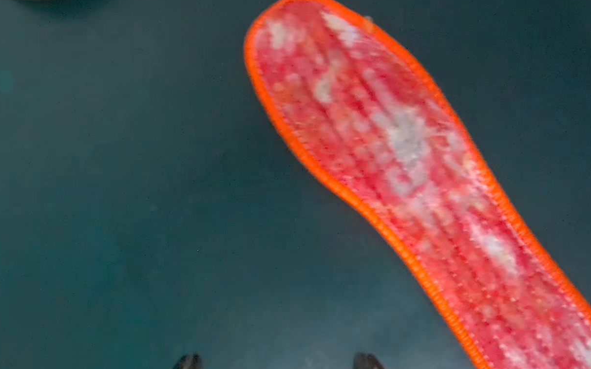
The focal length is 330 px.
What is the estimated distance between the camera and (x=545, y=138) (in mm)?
179

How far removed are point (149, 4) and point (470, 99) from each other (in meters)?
0.190

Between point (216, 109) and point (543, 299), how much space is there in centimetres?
18.9

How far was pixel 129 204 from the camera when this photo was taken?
7.34 inches

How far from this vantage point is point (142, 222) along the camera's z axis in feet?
0.608

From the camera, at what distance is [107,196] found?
0.188 metres

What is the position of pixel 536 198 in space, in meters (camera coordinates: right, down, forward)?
(0.119, 0.007, 0.177)

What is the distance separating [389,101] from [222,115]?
0.296 ft

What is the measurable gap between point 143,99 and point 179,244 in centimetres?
8.4

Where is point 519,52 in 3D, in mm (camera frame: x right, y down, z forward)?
(114, -63, 183)

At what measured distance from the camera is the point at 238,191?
184mm

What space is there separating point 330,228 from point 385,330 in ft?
0.187

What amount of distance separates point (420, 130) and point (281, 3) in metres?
0.100

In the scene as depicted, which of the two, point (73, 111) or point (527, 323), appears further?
point (73, 111)

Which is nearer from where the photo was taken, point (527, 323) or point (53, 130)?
point (527, 323)

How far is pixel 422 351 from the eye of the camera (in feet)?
0.571

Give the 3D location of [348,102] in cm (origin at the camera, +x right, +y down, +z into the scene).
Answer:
(2.7, -4.0, 17.9)

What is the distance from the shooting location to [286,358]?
177 mm

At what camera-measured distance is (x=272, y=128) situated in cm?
18.6

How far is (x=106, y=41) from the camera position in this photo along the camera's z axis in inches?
7.65
